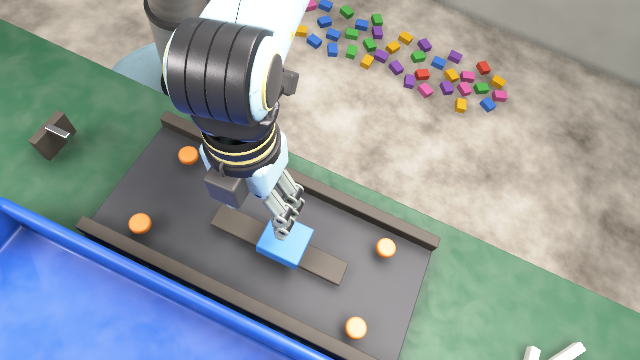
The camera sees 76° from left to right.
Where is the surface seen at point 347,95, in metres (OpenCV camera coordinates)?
(0.113, -0.348, 1.691)

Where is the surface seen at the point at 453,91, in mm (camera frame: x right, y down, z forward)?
(570, -378, 1754)

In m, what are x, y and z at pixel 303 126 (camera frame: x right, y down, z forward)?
(-0.064, -0.207, 1.593)

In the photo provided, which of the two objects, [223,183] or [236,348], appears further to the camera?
[236,348]

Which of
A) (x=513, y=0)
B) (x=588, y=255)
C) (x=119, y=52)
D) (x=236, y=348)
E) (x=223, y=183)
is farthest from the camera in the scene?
(x=513, y=0)

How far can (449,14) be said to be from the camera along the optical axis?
6.557 ft

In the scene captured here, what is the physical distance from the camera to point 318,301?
1.843 ft

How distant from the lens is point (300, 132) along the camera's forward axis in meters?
1.58

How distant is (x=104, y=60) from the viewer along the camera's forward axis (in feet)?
5.23

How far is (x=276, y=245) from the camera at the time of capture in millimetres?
537

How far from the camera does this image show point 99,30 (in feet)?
5.43

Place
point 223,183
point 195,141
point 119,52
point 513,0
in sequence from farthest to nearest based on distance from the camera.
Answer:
point 513,0 > point 119,52 > point 195,141 > point 223,183

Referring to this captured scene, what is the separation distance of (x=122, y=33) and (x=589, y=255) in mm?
2005

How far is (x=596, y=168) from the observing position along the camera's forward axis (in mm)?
1710

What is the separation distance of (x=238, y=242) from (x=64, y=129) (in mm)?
308

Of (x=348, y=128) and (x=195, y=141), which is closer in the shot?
(x=195, y=141)

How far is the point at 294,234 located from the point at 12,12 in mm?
1769

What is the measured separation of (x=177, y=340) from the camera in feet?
1.72

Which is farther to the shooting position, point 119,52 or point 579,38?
point 579,38

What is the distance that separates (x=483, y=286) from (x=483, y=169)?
1093 millimetres

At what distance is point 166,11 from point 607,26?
72.20 inches

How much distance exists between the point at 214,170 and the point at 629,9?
80.46 inches

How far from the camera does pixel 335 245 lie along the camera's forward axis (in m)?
0.60
